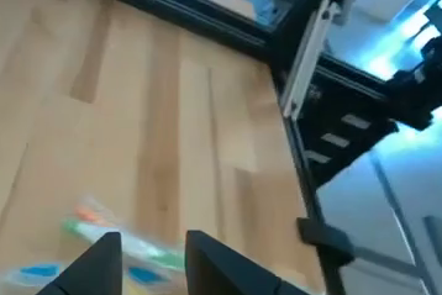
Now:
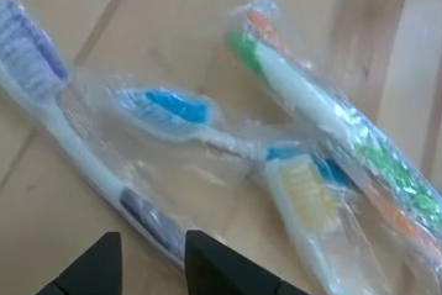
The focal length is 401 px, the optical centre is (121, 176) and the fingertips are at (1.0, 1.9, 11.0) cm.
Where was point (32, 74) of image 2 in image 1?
out of view
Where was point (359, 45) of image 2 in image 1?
[157, 193]
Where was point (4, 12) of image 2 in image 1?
out of view
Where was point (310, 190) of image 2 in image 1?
[133, 290]
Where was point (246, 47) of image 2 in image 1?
[71, 227]
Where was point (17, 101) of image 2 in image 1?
out of view
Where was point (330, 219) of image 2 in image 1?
out of view
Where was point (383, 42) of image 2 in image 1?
[173, 188]
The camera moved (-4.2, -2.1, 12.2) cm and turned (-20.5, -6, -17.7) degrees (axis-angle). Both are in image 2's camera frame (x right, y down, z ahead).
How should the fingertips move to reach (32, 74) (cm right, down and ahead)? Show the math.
Same point in image 1: out of view, so can't triangulate
Depth by eye ~ 11.5 cm
Right of the camera = (x - centre x) * depth / focal length = (32 - 121) * 11.5 / 401 = -2.6 cm
Down from the camera = (y - centre y) * depth / focal length = (74 - 176) * 11.5 / 401 = -2.9 cm
Offset = (right, down, depth) - fingertips = (-2.6, -2.9, 11.5) - (1.0, 1.9, 11.0) = (-3.6, -4.8, 0.5) cm
Is that point where the fingertips would close? no
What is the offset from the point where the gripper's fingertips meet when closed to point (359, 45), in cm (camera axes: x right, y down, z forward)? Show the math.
Same point in image 1: (157, 193)
Lens distortion: small
With the camera's turn undone = (157, 193) rotated by (20.5, 6, 17.7) degrees = (218, 65)
Parallax in x = 218 - 359 = -141 px
Pixels from centre = 218 - 121 = 97 px
Depth = (focal length * move right - pixels from centre * move ahead) / parallax = (401 * (-4.2) - 97 * 12.2) / (-141) = (-1684.2 - 1183.4) / (-141) = -2867.6 / (-141) = 20.3 cm
Right of the camera ~ 12.2 cm
Down from the camera ~ -6.7 cm
Offset = (right, down, depth) - fingertips = (12.2, -6.7, 20.3) - (1.0, 1.9, 11.0) = (11.2, -8.6, 9.3) cm
Is that point where the fingertips would close? no
